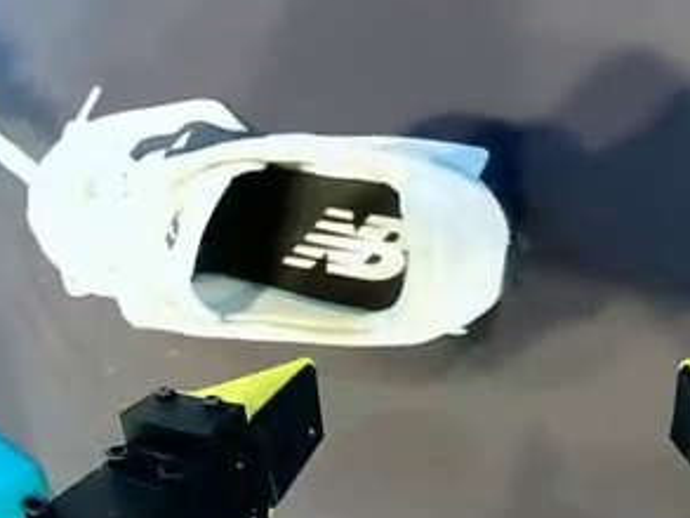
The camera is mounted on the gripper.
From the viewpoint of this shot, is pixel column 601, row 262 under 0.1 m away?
nope
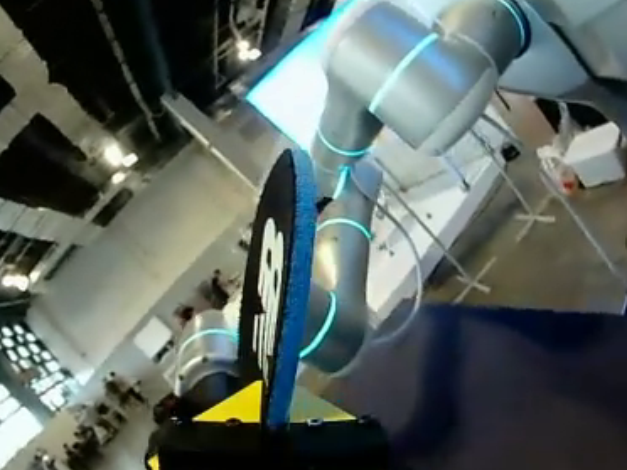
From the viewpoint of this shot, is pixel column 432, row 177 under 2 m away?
nope
